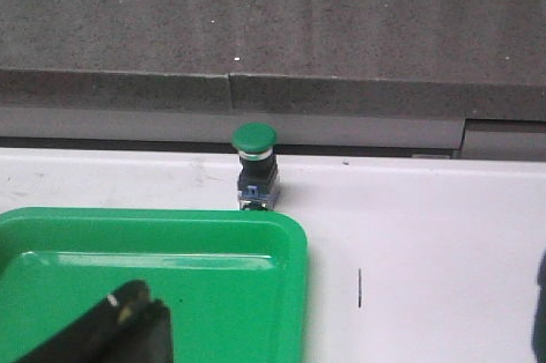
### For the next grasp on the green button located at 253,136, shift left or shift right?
Hmm, left.

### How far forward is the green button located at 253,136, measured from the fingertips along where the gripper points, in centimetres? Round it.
36 cm.

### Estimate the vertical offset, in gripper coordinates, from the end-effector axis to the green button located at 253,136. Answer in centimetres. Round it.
Shift 8 cm down.

